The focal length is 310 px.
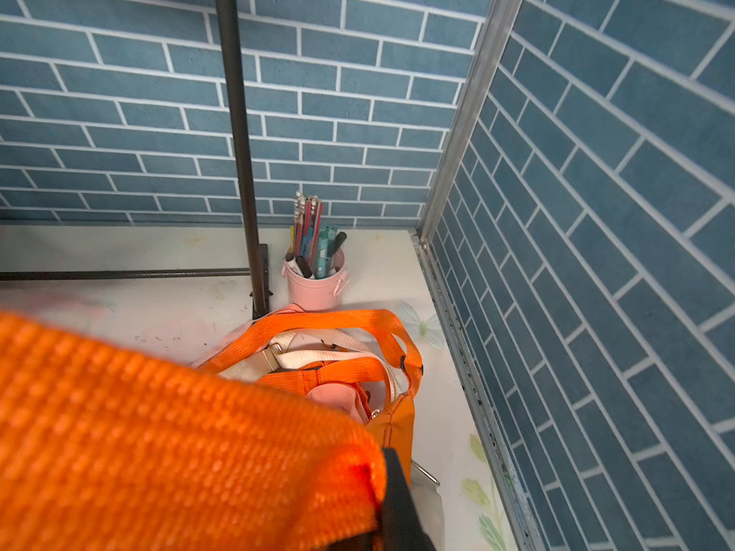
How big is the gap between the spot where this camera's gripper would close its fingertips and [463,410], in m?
0.460

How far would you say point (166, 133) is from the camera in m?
0.555

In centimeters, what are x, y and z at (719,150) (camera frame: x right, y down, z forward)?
(28.3, -9.4, 25.0)

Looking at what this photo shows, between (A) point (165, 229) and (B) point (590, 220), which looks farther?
(A) point (165, 229)

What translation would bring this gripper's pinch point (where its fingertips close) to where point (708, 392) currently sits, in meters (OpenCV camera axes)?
(0.281, 0.037, 0.158)

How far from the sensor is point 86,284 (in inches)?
20.55

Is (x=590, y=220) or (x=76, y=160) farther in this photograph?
(x=76, y=160)

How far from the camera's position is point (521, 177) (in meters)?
0.486

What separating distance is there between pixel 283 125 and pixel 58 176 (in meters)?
0.425

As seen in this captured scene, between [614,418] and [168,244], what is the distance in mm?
742

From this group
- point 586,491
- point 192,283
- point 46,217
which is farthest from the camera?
point 46,217

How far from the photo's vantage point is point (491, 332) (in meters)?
0.551

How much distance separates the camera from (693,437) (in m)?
0.259

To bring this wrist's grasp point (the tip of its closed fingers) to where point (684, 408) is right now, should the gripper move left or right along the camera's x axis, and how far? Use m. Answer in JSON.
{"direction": "right", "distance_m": 0.279}

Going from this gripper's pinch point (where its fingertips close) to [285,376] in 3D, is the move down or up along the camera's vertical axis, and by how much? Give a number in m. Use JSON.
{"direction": "down", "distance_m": 0.079}

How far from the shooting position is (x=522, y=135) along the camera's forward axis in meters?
0.484

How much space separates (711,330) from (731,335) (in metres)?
0.012

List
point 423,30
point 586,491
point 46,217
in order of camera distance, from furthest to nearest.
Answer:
1. point 46,217
2. point 423,30
3. point 586,491

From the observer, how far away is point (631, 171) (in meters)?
0.318

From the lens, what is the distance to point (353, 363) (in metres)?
0.450

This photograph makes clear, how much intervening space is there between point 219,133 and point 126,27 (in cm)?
16.5

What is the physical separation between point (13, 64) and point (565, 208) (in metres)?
0.796

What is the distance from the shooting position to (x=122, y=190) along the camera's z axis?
2.011ft

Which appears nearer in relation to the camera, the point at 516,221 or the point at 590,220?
the point at 590,220

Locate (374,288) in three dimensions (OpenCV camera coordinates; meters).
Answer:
(0.016, 0.026, 0.628)

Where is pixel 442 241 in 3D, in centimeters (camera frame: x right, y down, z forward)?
(17.8, -7.3, 73.2)

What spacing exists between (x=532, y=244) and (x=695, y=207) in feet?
0.652
